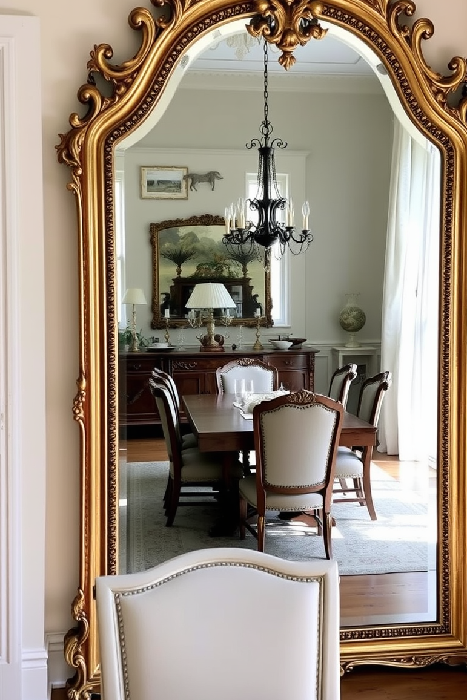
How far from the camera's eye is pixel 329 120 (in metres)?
6.23

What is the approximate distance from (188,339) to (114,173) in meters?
3.77

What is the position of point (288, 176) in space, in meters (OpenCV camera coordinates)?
(0.43, -1.37, 6.33)

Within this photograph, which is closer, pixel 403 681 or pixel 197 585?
pixel 197 585

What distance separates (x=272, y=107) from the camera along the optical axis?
20.6 ft

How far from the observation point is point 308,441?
322 cm

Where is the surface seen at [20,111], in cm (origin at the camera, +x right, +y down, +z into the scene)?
(-67, -75, 254)

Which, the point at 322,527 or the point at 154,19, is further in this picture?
the point at 322,527

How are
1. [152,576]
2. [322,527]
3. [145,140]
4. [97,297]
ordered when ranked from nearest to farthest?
[152,576], [97,297], [322,527], [145,140]

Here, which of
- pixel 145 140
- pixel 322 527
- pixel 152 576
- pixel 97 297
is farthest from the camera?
pixel 145 140

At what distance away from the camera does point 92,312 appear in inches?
103

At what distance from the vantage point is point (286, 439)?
3.21 m

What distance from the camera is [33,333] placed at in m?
2.60

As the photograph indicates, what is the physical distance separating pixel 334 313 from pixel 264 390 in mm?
1660

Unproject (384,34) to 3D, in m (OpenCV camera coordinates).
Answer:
(0.50, -1.05, 2.68)

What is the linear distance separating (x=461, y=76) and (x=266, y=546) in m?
1.94

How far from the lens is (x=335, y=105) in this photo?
245 inches

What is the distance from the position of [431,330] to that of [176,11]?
4.70 ft

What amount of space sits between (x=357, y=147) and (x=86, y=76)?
12.7 feet

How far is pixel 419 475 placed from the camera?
3.30 m

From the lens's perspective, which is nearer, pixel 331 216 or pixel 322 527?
pixel 322 527

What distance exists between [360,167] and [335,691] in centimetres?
517

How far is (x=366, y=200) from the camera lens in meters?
6.17
